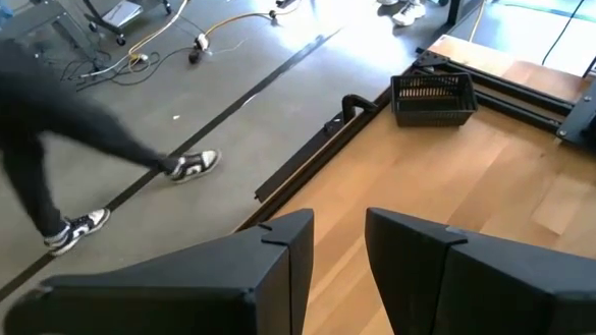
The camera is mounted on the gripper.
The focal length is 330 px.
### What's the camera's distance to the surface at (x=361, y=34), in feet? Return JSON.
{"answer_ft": 8.4}

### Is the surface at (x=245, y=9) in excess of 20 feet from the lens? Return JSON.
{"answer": false}

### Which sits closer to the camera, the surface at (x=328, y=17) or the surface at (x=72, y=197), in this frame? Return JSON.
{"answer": "surface at (x=72, y=197)"}

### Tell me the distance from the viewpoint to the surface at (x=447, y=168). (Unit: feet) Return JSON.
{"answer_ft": 2.0}

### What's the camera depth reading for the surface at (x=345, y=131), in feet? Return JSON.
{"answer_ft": 2.3}

